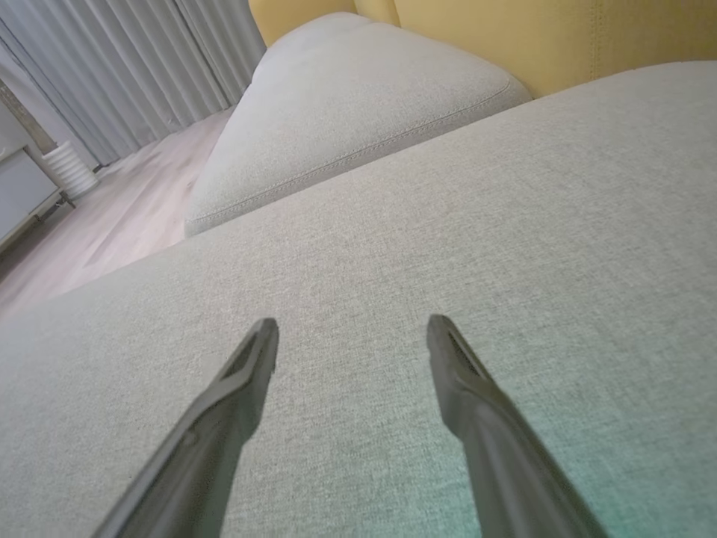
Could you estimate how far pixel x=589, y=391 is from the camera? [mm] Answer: 130 millimeters
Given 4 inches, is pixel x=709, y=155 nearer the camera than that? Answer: No
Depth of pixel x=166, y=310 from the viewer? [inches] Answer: 10.2 inches
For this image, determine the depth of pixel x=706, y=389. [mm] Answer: 120 millimeters
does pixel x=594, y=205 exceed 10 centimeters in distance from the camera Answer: Yes
